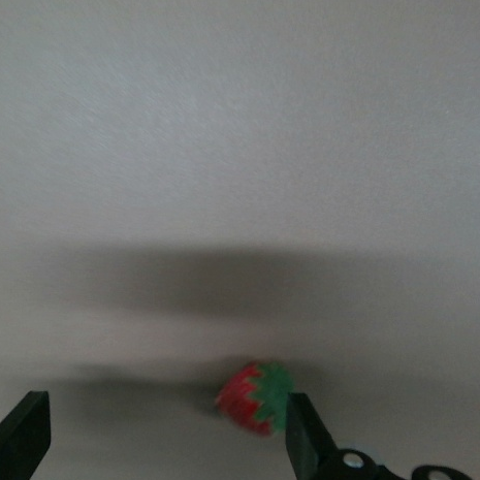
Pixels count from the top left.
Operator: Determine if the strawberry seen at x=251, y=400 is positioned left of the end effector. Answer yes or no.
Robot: No
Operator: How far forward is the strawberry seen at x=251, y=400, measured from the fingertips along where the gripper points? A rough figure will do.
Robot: 0.01 meters forward.
